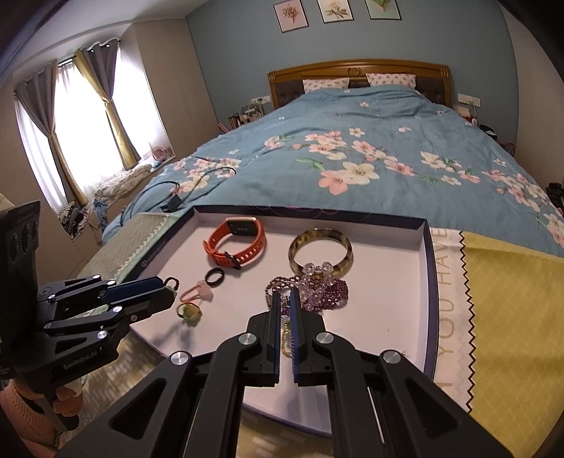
Operator: Distance of the orange smartwatch at (243, 224) relative to the tray at (392, 307)? A rough figure will do.
Robot: 177 millimetres
Operator: check: width of the orange smartwatch < 100 millimetres? (yes/no)
Robot: yes
Operator: i need the depth for the orange smartwatch
A rough figure will do.
Robot: 245 millimetres
